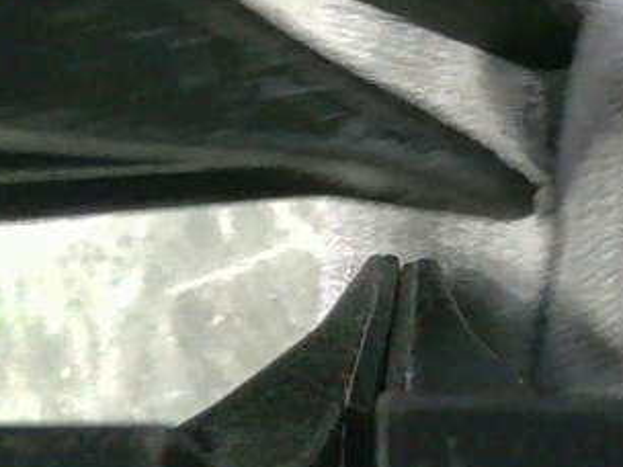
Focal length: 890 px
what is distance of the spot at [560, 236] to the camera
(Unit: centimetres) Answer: About 11.5 cm from the camera.
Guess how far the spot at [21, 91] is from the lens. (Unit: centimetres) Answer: I'd estimate 6.1 cm.
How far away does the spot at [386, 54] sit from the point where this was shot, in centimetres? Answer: 14.2 cm or so.
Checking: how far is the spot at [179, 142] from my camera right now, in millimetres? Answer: It's 73 mm away.
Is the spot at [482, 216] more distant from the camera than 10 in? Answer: No
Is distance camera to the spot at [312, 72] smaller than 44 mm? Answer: No
